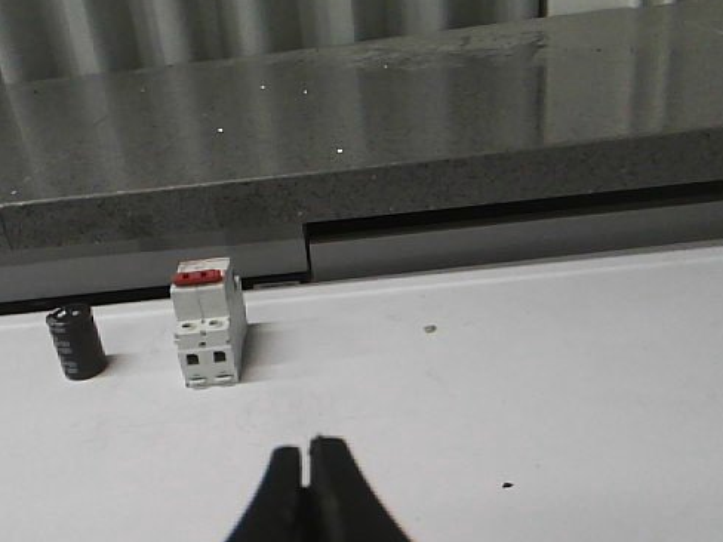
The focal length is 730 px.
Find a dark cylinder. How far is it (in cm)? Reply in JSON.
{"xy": [71, 323], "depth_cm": 48.6}
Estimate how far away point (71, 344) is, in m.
0.49
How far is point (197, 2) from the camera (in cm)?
105.6
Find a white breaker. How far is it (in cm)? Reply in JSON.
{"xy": [206, 286], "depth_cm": 46.1}
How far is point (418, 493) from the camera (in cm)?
36.6
